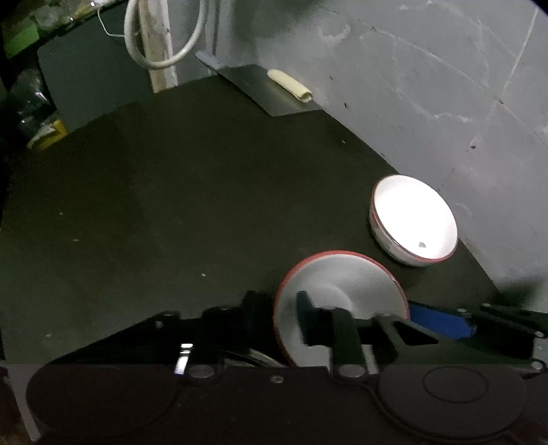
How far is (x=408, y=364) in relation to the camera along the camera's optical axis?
5.9cm

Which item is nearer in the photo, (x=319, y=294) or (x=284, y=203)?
(x=319, y=294)

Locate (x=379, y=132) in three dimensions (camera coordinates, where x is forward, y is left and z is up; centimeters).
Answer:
(27.3, -12.3, 12.5)

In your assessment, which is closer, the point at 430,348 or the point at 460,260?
the point at 430,348

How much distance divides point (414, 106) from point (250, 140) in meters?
0.19

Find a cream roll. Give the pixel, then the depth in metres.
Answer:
[291, 86], 0.329 metres

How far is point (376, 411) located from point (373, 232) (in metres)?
0.18

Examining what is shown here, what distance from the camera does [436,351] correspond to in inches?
2.45

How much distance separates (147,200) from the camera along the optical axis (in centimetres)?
22.8

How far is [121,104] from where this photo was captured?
0.79m

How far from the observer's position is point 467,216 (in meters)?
0.22

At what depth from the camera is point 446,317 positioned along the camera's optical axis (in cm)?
13.6

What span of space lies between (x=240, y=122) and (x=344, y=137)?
0.13m

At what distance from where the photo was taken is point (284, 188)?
9.69 inches

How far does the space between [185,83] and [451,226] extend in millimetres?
431

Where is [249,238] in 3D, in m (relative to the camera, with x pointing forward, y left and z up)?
(0.214, 0.024, -0.002)

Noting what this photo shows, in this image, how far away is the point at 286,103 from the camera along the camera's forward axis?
12.79 inches

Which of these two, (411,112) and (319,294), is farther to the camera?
(411,112)

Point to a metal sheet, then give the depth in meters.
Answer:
(271, 91), 0.338 meters
